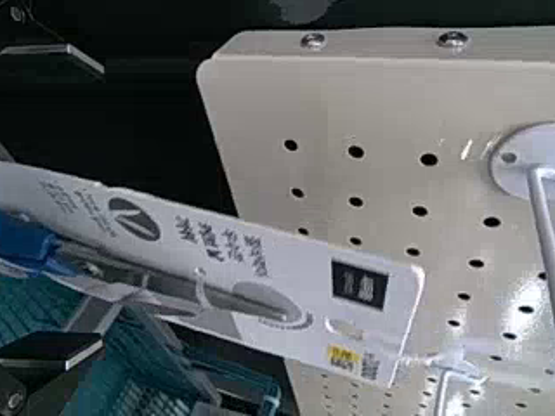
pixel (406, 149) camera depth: 14.9cm
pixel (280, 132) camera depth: 16.6cm
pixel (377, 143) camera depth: 15.2cm
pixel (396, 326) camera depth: 8.9cm
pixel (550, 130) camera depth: 12.1cm
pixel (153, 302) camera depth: 14.1cm
